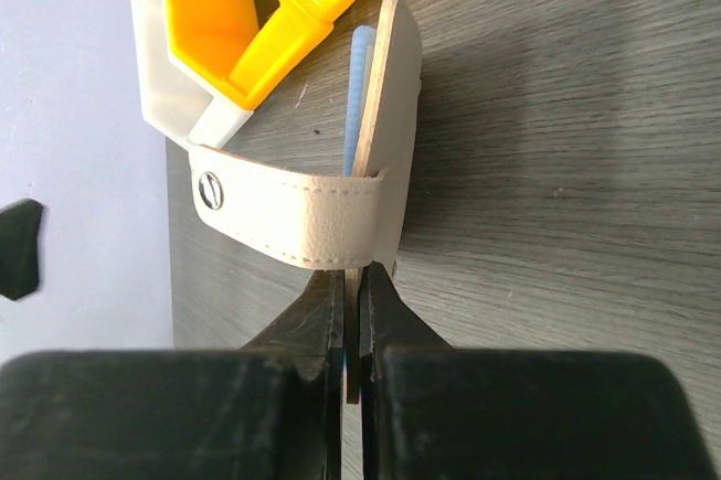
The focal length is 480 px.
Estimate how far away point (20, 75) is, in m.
0.644
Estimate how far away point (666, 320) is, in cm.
15.2
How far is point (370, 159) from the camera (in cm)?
11.7
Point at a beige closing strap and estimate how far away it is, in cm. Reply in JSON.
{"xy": [301, 215], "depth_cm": 10.5}
